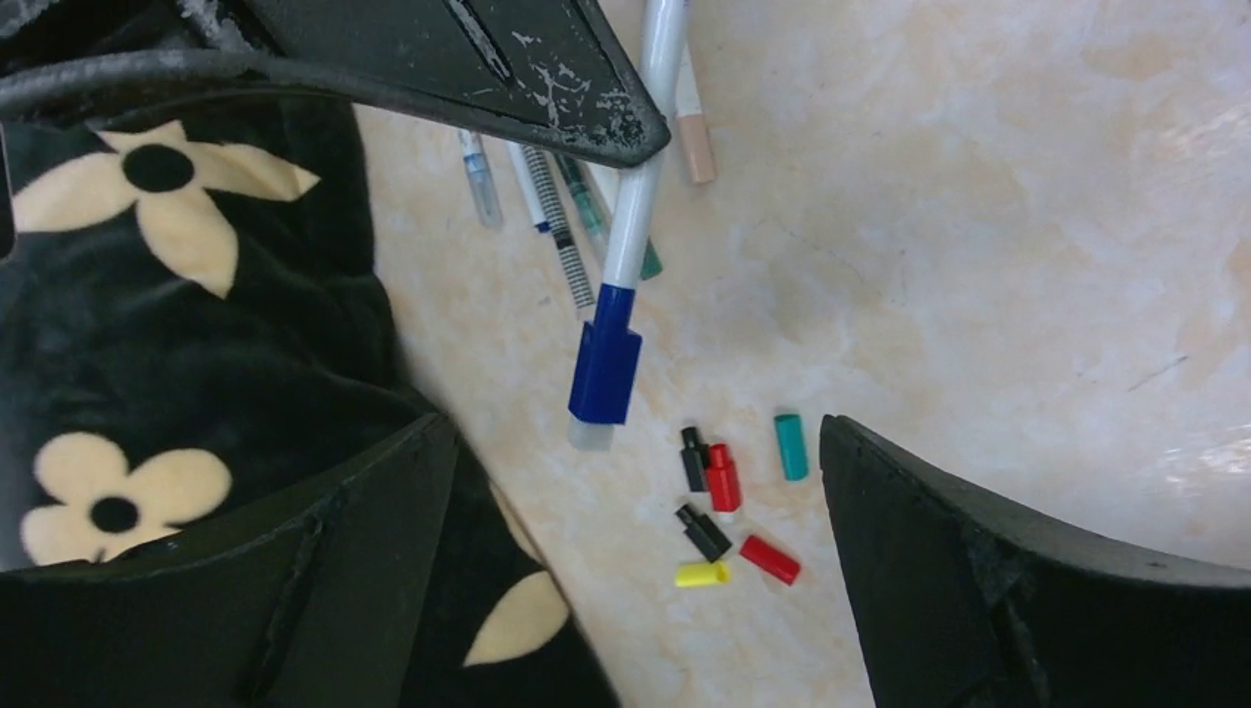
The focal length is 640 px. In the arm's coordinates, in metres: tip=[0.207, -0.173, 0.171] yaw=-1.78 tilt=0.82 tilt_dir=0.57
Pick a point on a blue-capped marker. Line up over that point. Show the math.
Blue-capped marker: pixel (605, 369)
Where the gripper would land: (863, 303)
Offset right in the image ≈ -0.012 m
Offset up in the image ≈ 0.013 m, ignoring height (the point only appears below the landing spot because of the viewpoint)
Image right, in the arm's axes = (cos(yaw), sin(yaw)) = (cos(-1.78), sin(-1.78)) = (-0.208, -0.978)
Image up, in the arm's axes = (-sin(yaw), cos(yaw)) = (0.978, -0.208)
Move = offset right × image right + offset up × image up = -0.012 × (-0.208, -0.978) + 0.013 × (0.978, -0.208) = (0.015, 0.009) m
New position = tip + move = (0.207, -0.173) + (0.015, 0.009) = (0.222, -0.164) m
Length of the move = √(0.015² + 0.009²) = 0.017 m
Lined up before moving (within 0.02 m)? 0.017 < 0.02, so yes
